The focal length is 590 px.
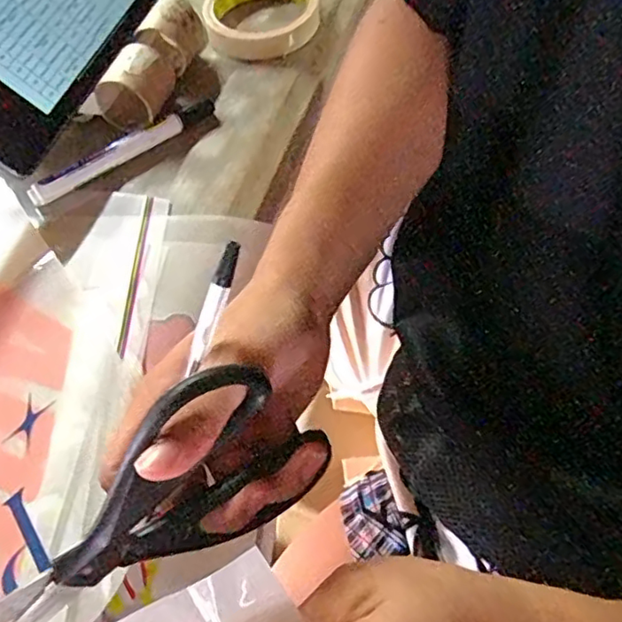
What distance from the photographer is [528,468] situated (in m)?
0.411

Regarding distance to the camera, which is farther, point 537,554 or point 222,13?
point 222,13

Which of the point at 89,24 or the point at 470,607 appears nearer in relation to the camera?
the point at 470,607

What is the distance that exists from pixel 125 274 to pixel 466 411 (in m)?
0.261

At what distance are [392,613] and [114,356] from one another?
200mm

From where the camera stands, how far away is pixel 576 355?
0.418 metres

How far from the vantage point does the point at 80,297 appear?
34.5 cm

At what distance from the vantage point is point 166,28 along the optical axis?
431mm

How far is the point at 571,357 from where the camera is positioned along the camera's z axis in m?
0.419

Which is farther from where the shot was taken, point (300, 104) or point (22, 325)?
point (300, 104)

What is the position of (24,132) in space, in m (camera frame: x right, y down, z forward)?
(-0.179, -0.112, 0.359)

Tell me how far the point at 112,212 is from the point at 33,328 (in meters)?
0.094

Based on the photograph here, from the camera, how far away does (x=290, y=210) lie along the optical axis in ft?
0.986

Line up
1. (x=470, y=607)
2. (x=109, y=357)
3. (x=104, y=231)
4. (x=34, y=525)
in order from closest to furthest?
(x=470, y=607) → (x=34, y=525) → (x=109, y=357) → (x=104, y=231)

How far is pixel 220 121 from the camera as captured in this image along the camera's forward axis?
1.407 ft

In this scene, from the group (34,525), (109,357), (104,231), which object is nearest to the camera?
(34,525)

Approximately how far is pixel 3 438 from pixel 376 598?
20.9 cm

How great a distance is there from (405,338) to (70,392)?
0.839 ft

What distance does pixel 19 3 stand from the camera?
0.378 metres

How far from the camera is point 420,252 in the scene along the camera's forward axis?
1.511ft

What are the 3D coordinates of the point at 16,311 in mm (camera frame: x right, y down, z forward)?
(-175, 0, 339)

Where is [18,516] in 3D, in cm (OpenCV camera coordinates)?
(-14.5, 10.1, 28.2)

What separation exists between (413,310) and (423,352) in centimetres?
3.3
